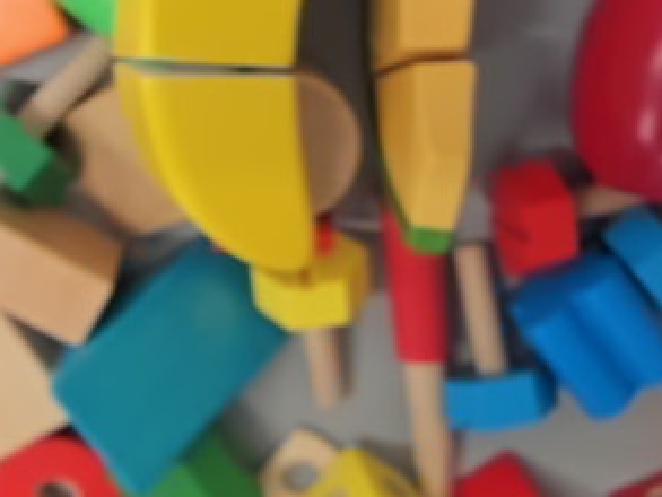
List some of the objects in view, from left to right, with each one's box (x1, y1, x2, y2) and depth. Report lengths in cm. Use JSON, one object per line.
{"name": "teal rectangular block", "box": [54, 242, 285, 495], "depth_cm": 35.0}
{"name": "yellow cube with hole", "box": [251, 233, 371, 332], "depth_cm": 34.3}

